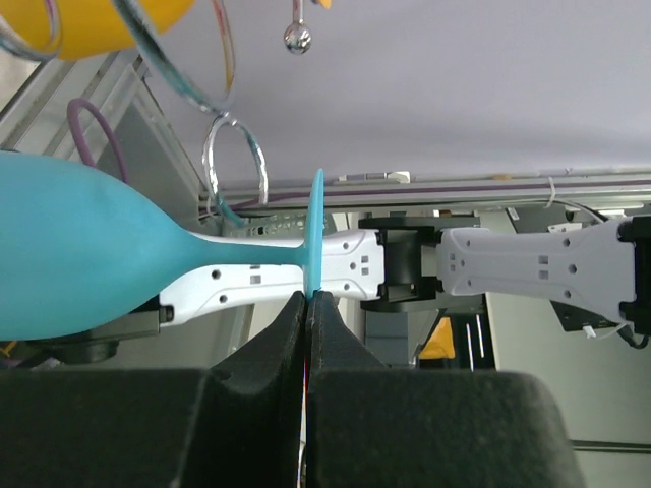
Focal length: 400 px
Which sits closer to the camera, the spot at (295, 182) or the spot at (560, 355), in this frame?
I'd say the spot at (295, 182).
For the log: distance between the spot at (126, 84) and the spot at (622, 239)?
roughly 19.4 inches
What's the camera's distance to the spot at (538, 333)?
That's 86.7 inches.
